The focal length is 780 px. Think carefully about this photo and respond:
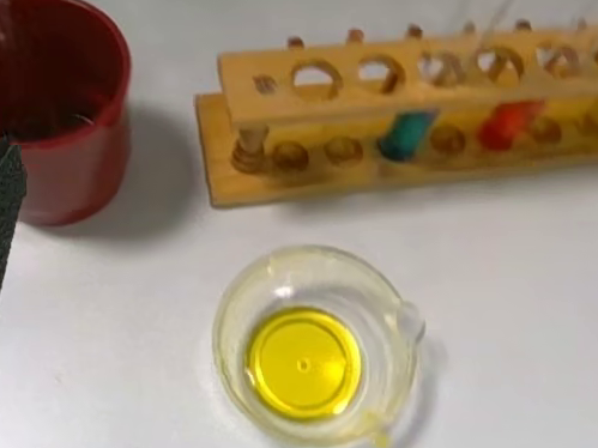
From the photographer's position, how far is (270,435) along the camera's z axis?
0.36 meters

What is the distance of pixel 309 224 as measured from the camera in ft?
1.35

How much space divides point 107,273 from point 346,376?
5.05 inches

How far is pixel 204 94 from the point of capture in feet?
1.43

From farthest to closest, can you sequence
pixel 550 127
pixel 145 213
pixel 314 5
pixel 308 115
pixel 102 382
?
pixel 314 5, pixel 550 127, pixel 145 213, pixel 102 382, pixel 308 115

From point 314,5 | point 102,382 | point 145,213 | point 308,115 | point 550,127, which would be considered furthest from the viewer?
point 314,5

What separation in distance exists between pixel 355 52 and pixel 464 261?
133mm

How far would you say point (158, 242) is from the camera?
0.40 meters

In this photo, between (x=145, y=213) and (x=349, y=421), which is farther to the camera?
(x=145, y=213)

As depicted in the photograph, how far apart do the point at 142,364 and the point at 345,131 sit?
0.16 meters

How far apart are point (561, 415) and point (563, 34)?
184 millimetres

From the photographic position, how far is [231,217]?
0.41 metres

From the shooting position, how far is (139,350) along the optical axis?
0.37 m

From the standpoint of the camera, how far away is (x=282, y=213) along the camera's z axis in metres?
0.41

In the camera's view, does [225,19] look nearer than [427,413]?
No

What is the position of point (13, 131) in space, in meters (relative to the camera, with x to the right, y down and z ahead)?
(-0.148, -0.048, 0.392)

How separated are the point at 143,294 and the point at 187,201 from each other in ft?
0.18

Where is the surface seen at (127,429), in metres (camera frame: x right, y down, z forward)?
(-0.079, 0.094, 0.355)

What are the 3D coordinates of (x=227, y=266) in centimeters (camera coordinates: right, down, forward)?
(-3.7, 2.1, 39.5)

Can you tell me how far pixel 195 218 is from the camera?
0.40 metres

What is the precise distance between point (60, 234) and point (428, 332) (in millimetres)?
193

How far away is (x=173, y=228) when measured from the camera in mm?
400
